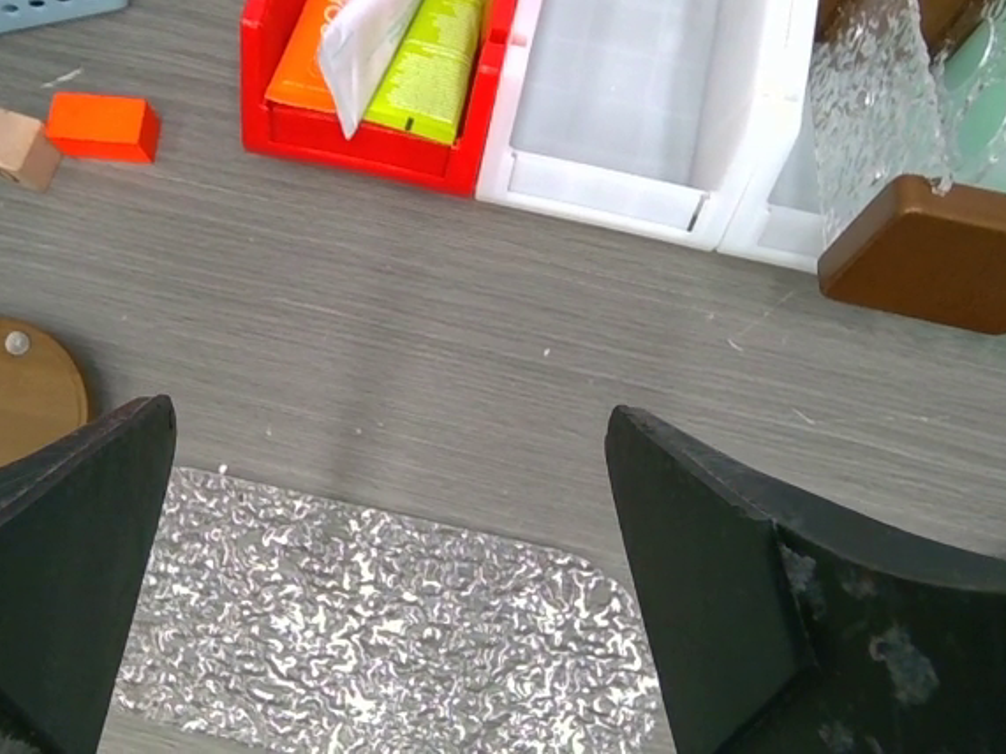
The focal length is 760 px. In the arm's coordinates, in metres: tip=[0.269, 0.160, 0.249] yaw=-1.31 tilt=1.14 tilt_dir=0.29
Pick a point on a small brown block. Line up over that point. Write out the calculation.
Small brown block: at (13, 147)
Where the gripper would land: (417, 488)
Offset right in the picture: about -0.207 m
Offset up in the picture: about 0.169 m
Picture right, in the arm's axes = (cos(yaw), sin(yaw)) = (cos(-1.31), sin(-1.31)) = (0.258, -0.966)
Picture up, in the arm's axes = (-sin(yaw), cos(yaw)) = (0.966, 0.258)
Move = offset right * picture right + offset up * picture up = -0.207 * (0.258, -0.966) + 0.169 * (0.966, 0.258) = (0.110, 0.244) m
Target = tip + move = (0.269, 0.160) + (0.110, 0.244) = (0.379, 0.404) m
Length of the move = sqrt(0.110^2 + 0.244^2) = 0.268 m
Lined up before moving (within 0.02 m)? 0.268 >= 0.02, so no
